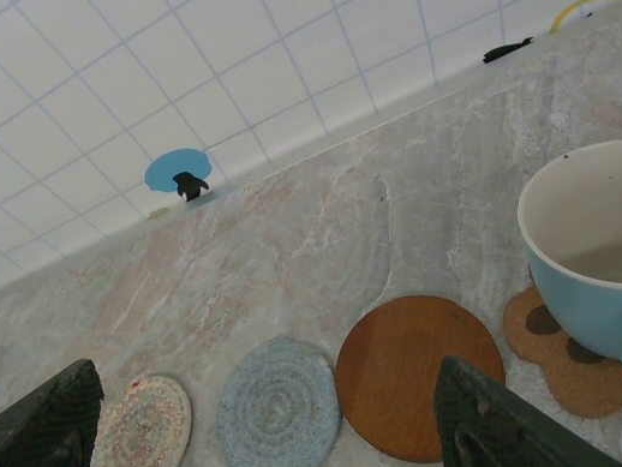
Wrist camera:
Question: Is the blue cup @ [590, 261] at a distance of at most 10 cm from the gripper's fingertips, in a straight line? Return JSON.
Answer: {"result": false}

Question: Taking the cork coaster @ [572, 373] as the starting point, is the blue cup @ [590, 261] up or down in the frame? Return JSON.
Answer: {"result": "up"}

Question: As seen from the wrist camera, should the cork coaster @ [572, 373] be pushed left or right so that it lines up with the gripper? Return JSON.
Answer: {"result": "left"}

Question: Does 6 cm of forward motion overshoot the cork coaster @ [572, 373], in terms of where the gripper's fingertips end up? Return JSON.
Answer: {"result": false}

